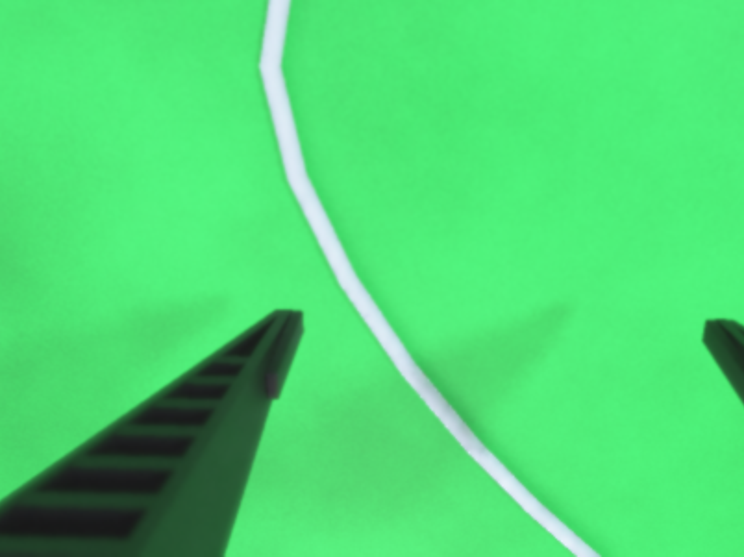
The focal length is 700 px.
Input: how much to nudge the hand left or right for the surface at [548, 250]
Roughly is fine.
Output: Right 0.01 m
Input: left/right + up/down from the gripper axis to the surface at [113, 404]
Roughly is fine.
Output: Left 0.08 m; down 0.04 m
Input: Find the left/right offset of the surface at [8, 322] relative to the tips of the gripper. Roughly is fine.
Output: Left 0.10 m
